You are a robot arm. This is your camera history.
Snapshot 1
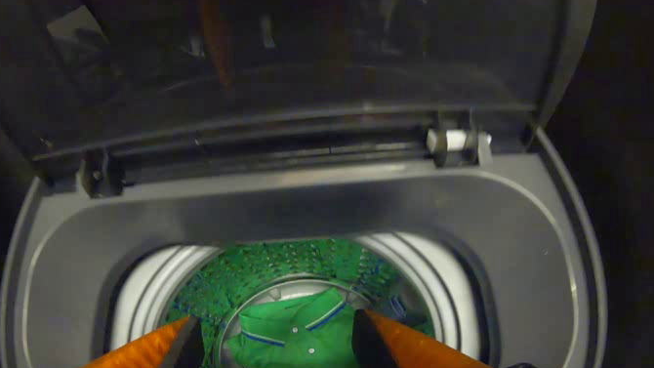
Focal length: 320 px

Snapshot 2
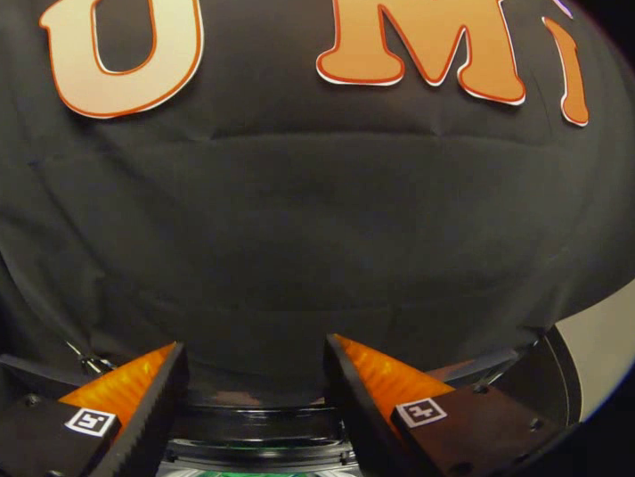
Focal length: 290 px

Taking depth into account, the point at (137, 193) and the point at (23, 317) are 50 centimetres apart.
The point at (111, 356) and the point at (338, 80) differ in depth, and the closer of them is the point at (338, 80).
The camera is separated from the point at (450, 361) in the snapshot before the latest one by 10 centimetres.
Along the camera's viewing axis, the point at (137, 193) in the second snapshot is 39 centimetres out.
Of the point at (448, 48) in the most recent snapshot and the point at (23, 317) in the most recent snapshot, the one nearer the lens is the point at (448, 48) in the most recent snapshot.
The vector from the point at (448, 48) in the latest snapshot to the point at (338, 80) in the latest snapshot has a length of 21 centimetres.
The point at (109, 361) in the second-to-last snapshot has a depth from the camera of 8 centimetres.
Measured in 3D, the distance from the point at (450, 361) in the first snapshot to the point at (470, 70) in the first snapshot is 21 centimetres.
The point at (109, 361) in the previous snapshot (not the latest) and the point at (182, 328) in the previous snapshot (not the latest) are 5 centimetres apart.
